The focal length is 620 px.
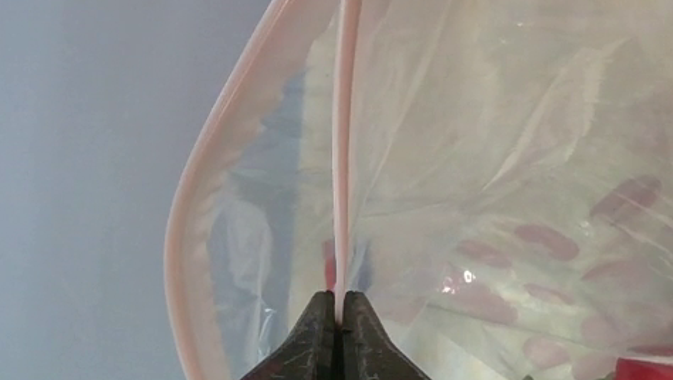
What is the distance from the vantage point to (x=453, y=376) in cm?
47.2

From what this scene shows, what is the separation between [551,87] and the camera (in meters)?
0.402

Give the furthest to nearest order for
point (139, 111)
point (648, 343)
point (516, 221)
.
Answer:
point (139, 111) > point (516, 221) > point (648, 343)

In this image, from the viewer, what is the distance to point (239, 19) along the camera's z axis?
0.778 metres

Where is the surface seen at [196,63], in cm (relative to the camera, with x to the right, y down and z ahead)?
(-16.8, -15.3, 75.6)

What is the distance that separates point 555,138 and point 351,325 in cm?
31.4

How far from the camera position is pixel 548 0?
1.379 feet

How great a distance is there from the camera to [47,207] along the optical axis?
68.8 cm

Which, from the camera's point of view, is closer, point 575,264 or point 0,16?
point 575,264

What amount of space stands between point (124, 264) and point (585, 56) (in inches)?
22.11

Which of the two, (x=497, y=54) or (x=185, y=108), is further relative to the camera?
(x=185, y=108)

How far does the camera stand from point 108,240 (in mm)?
721

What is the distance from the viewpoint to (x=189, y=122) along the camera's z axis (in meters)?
0.757

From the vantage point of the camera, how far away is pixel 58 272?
27.49 inches

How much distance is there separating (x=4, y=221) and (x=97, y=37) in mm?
226

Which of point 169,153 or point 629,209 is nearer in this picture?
point 629,209

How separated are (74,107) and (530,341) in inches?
21.54

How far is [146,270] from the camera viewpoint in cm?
74.5

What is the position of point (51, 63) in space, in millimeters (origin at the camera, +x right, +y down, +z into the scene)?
(-308, -137, 681)

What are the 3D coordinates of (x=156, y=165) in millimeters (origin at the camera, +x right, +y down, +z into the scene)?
(-213, -29, 742)

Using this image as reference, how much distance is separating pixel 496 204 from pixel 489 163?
0.097ft

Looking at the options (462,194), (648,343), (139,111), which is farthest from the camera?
(139,111)

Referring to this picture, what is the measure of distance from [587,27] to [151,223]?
0.537 metres
